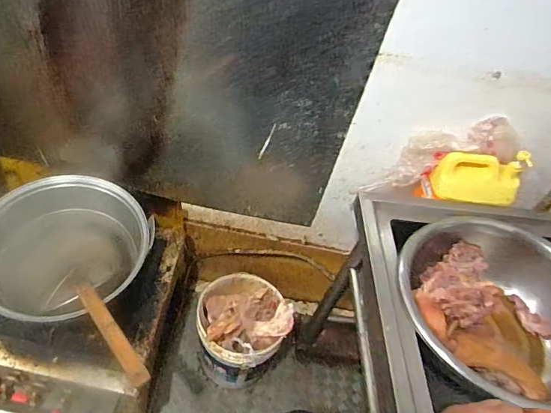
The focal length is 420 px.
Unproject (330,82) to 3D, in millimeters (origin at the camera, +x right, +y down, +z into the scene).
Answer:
(120, -292, 1050)

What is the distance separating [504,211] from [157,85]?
934 mm

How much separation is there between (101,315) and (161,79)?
631mm

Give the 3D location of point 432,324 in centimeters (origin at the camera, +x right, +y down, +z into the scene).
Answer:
(30.1, 23.9, 89.2)

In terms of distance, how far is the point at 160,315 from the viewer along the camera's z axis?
4.222 feet

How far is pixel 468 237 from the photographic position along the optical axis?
1.132 meters

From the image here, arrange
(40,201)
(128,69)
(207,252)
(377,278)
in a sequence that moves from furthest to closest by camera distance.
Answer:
(207,252) → (40,201) → (128,69) → (377,278)

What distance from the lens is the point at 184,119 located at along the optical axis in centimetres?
126.5

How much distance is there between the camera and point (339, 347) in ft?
5.272

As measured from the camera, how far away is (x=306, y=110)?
1112 millimetres

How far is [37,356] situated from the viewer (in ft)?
3.617

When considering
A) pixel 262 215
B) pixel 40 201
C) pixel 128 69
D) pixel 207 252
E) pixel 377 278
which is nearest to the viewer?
pixel 377 278

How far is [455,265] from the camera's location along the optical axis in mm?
1089

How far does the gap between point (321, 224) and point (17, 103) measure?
3.471 ft

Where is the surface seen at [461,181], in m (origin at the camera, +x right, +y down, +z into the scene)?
(0.437, -0.059, 1.119)

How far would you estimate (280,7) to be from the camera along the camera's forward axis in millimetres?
949

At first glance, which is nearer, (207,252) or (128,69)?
(128,69)

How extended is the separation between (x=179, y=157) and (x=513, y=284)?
38.57 inches

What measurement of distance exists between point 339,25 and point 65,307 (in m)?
0.935

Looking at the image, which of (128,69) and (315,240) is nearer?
(128,69)

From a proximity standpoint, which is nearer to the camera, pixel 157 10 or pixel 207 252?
pixel 157 10

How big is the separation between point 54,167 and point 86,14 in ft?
1.924

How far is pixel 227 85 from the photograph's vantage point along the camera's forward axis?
1.152 m
